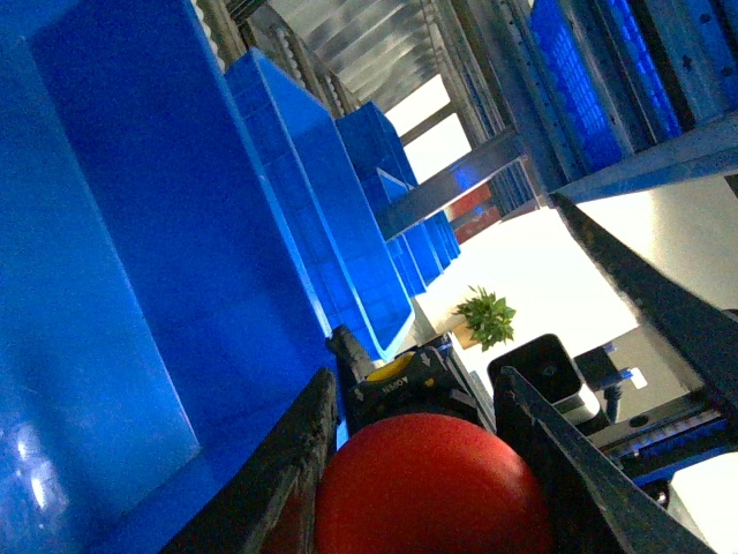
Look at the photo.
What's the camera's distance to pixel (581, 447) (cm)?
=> 7.6
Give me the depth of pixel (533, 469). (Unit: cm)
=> 7.4
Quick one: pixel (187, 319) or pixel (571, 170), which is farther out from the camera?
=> pixel (571, 170)
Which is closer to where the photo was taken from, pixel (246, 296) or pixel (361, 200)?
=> pixel (246, 296)
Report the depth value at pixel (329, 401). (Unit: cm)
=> 9.2
